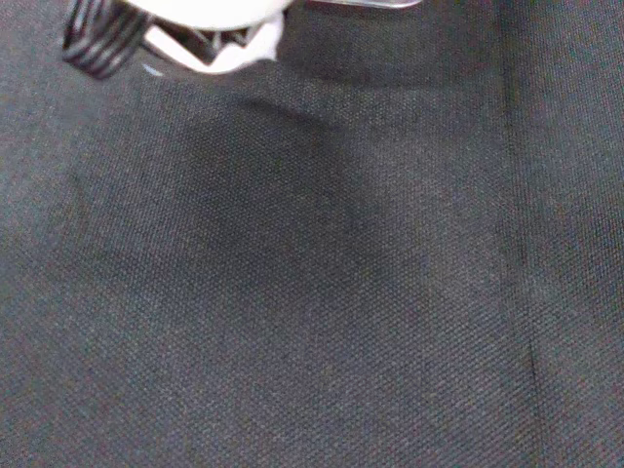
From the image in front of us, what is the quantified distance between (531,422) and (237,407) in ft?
0.164

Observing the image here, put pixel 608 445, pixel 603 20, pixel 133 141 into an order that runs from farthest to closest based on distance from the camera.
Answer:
pixel 603 20 → pixel 133 141 → pixel 608 445

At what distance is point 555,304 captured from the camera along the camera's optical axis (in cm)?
11.2

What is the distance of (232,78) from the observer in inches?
5.28

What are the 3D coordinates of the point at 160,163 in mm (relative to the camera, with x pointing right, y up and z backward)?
(-32, 15, -123)

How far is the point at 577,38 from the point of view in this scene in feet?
0.471

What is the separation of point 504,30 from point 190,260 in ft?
0.304

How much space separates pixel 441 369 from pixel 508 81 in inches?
2.76

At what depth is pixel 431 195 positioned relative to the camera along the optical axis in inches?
4.80

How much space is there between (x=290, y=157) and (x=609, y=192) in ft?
0.218

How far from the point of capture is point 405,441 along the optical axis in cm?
10.0

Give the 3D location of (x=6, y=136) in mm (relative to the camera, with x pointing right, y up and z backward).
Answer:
(-64, 21, -125)

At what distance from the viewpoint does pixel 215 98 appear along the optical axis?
0.131 meters

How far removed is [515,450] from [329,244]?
49mm

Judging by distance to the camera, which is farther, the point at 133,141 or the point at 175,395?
the point at 133,141

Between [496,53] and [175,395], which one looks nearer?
[175,395]

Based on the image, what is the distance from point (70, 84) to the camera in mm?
132

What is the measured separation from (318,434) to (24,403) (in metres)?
0.049

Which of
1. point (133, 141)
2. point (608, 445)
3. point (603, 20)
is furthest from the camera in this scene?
point (603, 20)

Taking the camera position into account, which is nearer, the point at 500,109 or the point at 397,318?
the point at 397,318

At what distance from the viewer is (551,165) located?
12.6 centimetres

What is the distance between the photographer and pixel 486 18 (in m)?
0.146

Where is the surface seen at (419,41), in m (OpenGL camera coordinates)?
(0.025, 0.046, -0.141)
